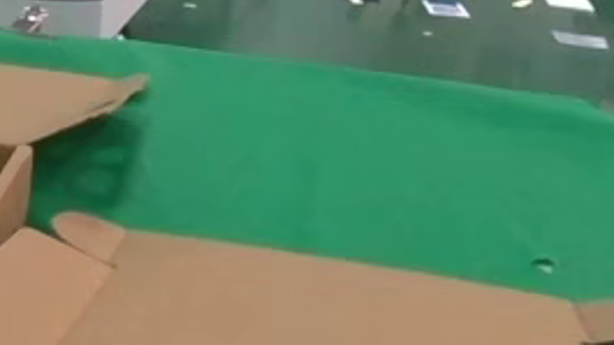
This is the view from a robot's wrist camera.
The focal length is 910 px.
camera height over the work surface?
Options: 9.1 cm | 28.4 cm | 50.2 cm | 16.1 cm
28.4 cm
